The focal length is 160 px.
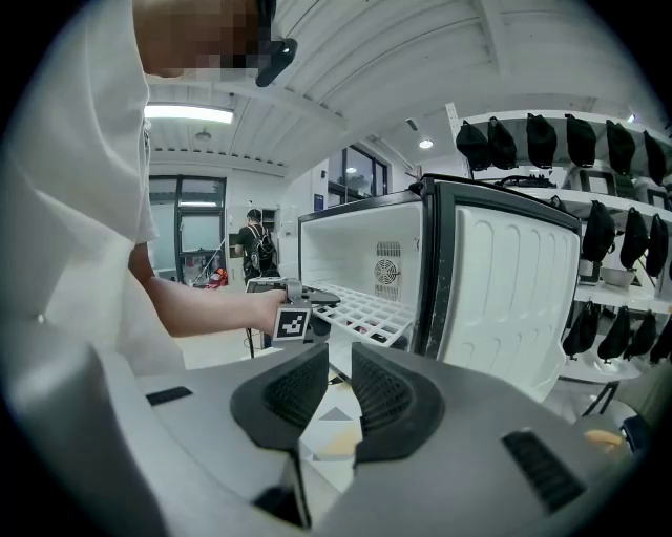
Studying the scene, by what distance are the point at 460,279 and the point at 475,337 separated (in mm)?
108

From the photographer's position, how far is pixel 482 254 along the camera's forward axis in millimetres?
167

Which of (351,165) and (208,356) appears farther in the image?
(351,165)

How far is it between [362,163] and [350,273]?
228.11 inches

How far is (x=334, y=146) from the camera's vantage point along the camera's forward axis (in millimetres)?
2076

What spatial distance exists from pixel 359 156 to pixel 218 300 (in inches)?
240.63

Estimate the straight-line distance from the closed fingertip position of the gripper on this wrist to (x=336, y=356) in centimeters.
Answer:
40.6

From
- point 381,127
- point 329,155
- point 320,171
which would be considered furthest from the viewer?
point 320,171

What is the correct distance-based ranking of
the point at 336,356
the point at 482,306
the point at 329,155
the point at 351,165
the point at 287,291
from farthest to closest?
the point at 351,165, the point at 329,155, the point at 336,356, the point at 287,291, the point at 482,306

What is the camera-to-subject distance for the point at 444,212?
6.23 inches

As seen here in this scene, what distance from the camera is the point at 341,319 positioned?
0.27m

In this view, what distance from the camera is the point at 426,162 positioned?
4.35 metres

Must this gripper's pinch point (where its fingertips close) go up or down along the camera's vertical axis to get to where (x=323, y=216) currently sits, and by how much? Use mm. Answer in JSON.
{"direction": "up", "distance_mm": 181}

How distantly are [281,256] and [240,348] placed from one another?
187.5 centimetres

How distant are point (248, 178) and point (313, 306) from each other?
11.699ft

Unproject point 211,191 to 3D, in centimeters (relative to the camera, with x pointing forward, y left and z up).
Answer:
(248.5, 254.6, 150.7)

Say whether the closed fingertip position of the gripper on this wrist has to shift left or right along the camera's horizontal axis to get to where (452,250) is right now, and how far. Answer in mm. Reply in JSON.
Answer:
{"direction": "right", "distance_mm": 139}

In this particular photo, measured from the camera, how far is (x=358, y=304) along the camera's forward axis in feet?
1.08

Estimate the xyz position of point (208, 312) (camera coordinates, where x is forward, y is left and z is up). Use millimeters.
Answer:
(184, 187, -65)

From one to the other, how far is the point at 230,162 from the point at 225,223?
1.23m

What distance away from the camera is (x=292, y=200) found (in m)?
3.42

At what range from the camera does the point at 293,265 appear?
322.3 cm

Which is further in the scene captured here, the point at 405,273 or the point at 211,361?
the point at 211,361

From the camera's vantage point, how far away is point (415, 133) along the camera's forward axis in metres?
3.43

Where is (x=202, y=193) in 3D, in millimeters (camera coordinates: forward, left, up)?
(2370, 2685, 1439)

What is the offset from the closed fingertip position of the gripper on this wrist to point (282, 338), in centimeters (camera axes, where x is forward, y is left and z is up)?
(9.8, 7.2, -4.7)

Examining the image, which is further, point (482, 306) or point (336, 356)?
point (336, 356)
